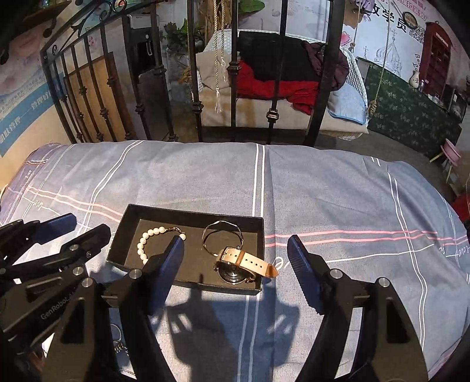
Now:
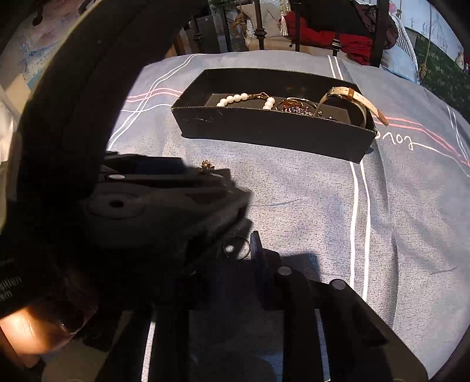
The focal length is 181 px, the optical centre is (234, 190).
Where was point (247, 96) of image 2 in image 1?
[164, 230]
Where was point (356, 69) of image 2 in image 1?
[281, 166]
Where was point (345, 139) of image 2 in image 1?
[235, 291]
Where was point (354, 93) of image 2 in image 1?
[244, 258]
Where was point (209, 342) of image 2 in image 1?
out of view
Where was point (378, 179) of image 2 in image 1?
[268, 310]
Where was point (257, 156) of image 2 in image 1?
[172, 298]
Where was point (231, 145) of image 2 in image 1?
hidden
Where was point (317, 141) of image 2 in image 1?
[214, 290]
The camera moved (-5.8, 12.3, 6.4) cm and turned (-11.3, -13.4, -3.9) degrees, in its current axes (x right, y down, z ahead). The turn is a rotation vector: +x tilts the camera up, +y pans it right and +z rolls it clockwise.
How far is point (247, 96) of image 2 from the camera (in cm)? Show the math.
In image 1: (164, 230)
Lens distortion: too large to triangulate
Estimated depth ≈ 21.0 cm
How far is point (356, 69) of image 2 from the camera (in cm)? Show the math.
In image 1: (281, 166)
Lens distortion: too large to triangulate
Estimated depth ≈ 22.3 cm
